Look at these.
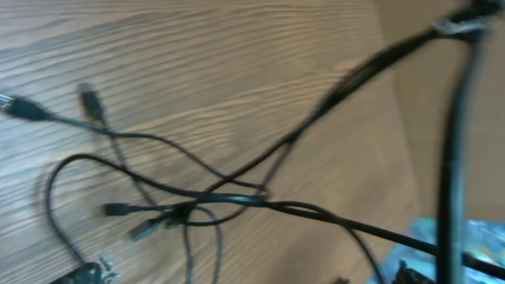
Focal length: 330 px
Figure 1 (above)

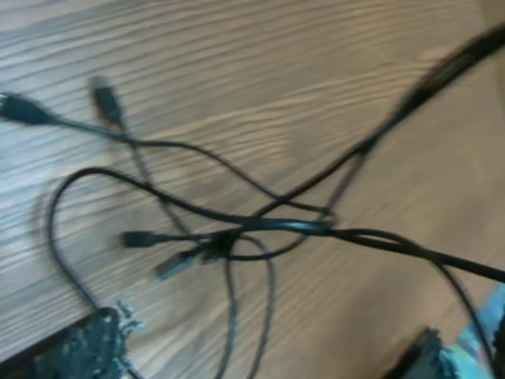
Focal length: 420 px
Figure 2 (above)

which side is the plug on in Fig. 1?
left
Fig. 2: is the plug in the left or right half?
left
